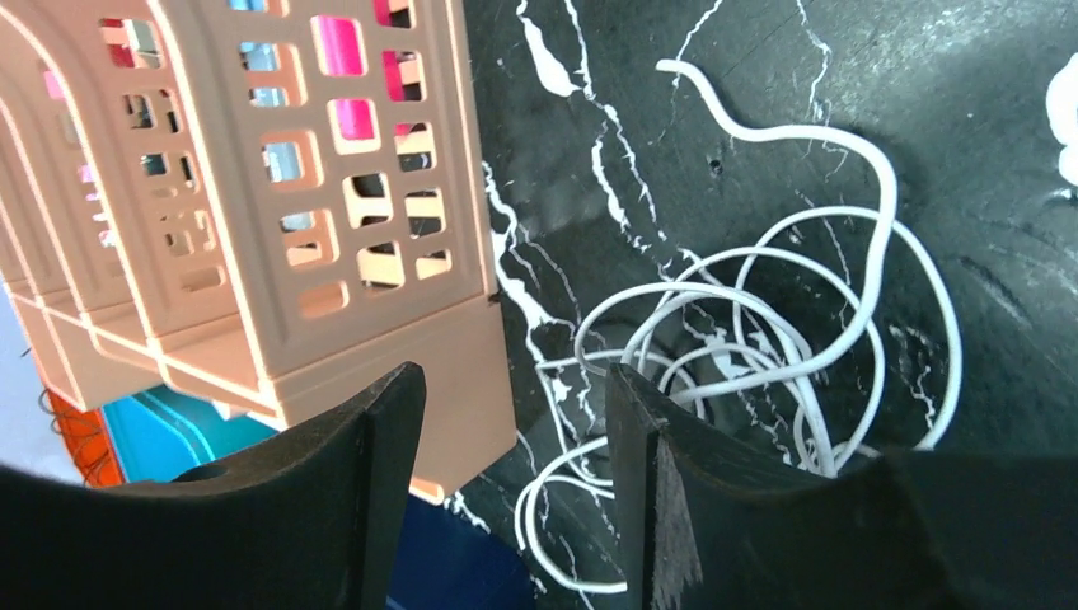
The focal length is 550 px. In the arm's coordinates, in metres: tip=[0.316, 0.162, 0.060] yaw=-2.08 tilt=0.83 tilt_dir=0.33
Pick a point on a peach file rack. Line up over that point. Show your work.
Peach file rack: pixel (252, 305)
Spot straight below the gripper: (600, 326)
Offset right in the image: about -0.046 m
Offset up in the image: about 0.023 m
Image right, in the arm's axes = (cos(yaw), sin(yaw)) = (cos(-2.08), sin(-2.08)) = (-0.487, -0.873)
Image up, in the arm's axes = (-sin(yaw), cos(yaw)) = (0.873, -0.487)
Move = offset right * image right + offset up * image up = -0.046 * (-0.487, -0.873) + 0.023 * (0.873, -0.487) = (0.042, 0.029) m
Target = tip + move = (0.316, 0.162) + (0.042, 0.029) = (0.358, 0.191) m
Length of the move = sqrt(0.042^2 + 0.029^2) = 0.051 m
Lined up before moving (within 0.02 m)? 0.051 >= 0.02, so no
